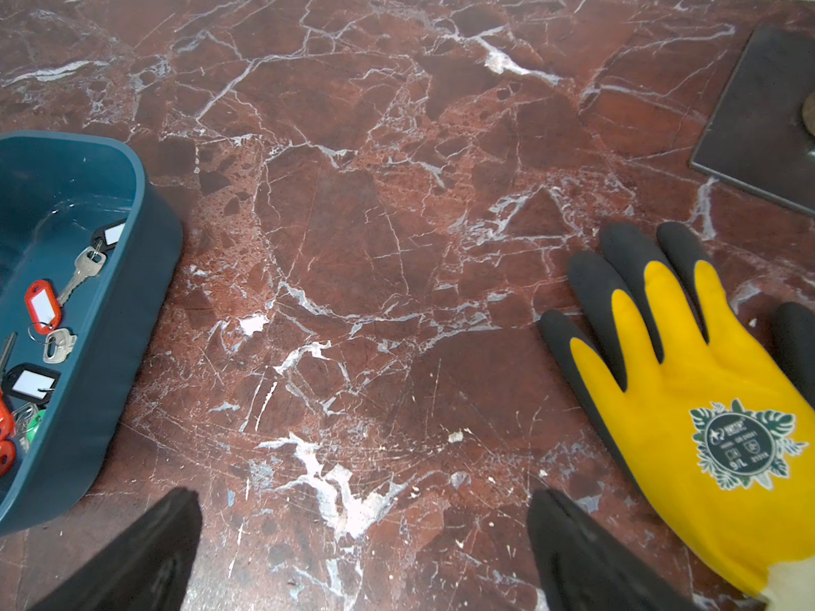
The sideways correction needed to align the end effector with the yellow glove located at (716, 420) is eighteen centimetres to the right.
The remaining forward travel before the fingers are even with the yellow glove located at (716, 420) is seven centimetres.
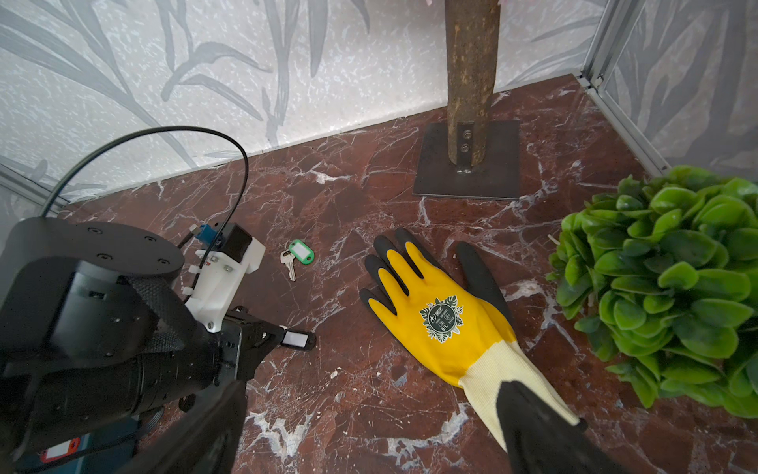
The sideways correction needed to align the end effector with the black tag located at (296, 339) is nine centimetres to the left.
The remaining forward travel before the fingers are even with the black tag located at (296, 339) is eighteen centimetres.
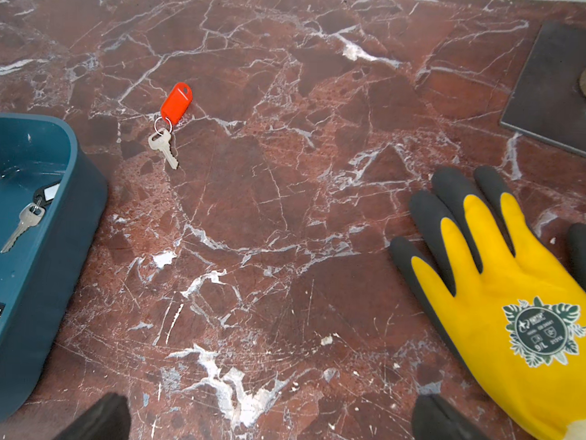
The sideways correction needed to align the end effector with the red tag located at (173, 116) is eleven centimetres to the left.
The remaining forward travel before the fingers are even with the dark base plate located at (558, 98) is twenty-five centimetres.
